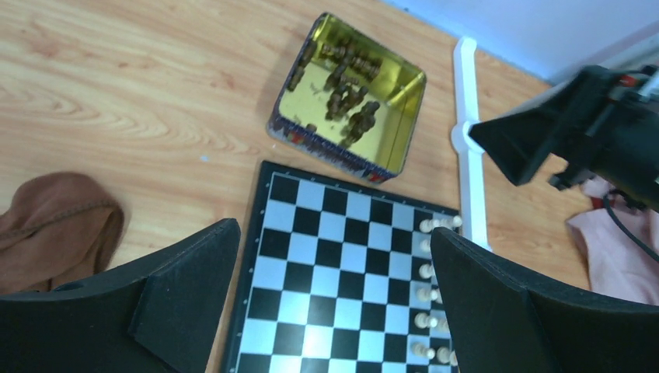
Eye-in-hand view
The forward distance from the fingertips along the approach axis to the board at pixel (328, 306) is 5.7 centimetres.
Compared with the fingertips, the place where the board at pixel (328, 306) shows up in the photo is lower.
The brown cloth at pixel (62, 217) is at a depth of 27.5 centimetres.
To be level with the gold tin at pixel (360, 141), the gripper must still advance 26.5 centimetres.
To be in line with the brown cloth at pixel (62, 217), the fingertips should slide 22.8 centimetres left.
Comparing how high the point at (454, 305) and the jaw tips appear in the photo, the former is lower.
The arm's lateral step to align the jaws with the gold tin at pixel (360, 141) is 3.0 centimetres right.
